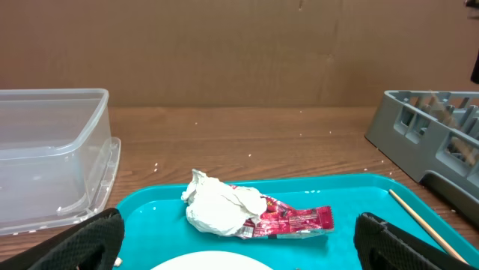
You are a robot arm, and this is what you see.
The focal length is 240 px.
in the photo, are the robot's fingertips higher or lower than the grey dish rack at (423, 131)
lower

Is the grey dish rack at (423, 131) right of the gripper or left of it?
right

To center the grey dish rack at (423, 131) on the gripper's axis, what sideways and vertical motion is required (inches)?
12.1 to the right; 3.9 down

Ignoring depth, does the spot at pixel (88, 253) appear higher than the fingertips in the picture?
no

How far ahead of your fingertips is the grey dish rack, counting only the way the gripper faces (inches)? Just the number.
11.7

